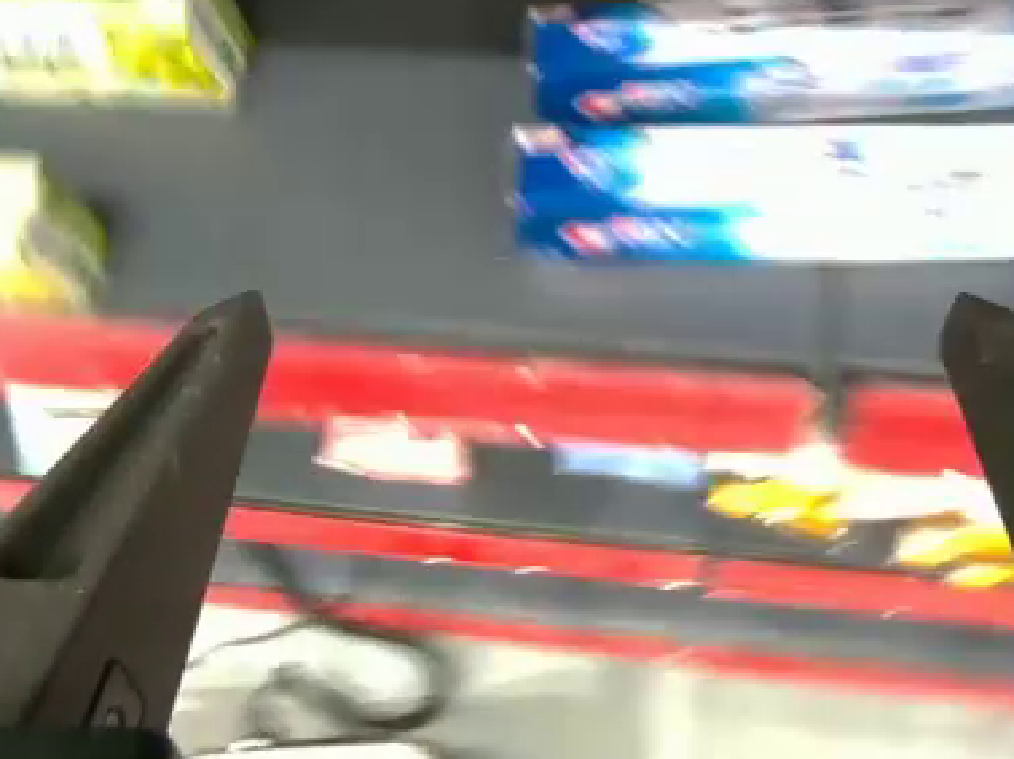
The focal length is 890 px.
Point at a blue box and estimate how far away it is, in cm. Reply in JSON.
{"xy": [712, 194], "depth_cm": 31.5}
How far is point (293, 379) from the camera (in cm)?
35.7
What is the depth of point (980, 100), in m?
0.35
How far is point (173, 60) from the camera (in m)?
0.37
